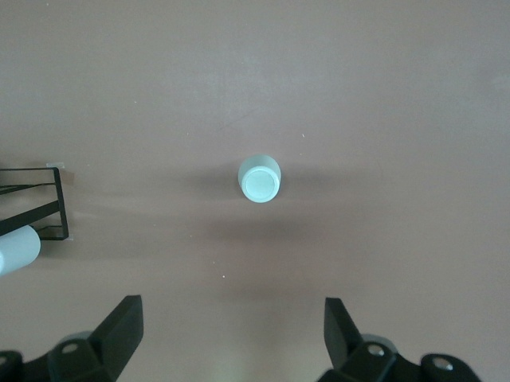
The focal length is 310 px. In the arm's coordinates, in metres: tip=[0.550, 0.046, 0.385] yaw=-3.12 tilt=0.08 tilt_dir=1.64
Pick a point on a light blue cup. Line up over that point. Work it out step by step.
Light blue cup: at (259, 175)
Going straight down, the gripper lands at: (246, 192)
Offset right in the picture ≈ 0.019 m
Offset up in the picture ≈ 0.027 m
Picture right, in the arm's axes = (cos(yaw), sin(yaw)) = (cos(-3.12), sin(-3.12)) = (-1.000, -0.022)
Picture up, in the arm's axes = (-sin(yaw), cos(yaw)) = (0.022, -1.000)
Move = offset right × picture right + offset up × picture up = 0.019 × (-1.000, -0.022) + 0.027 × (0.022, -1.000) = (-0.018, -0.027) m
Goal = tip + move = (0.550, 0.046) + (-0.018, -0.027) = (0.532, 0.019) m
Length of the move = √((-0.018)² + (-0.027)²) = 0.032 m
Lined up before the move (within 0.02 m)? 0.032 ≥ 0.02, so no
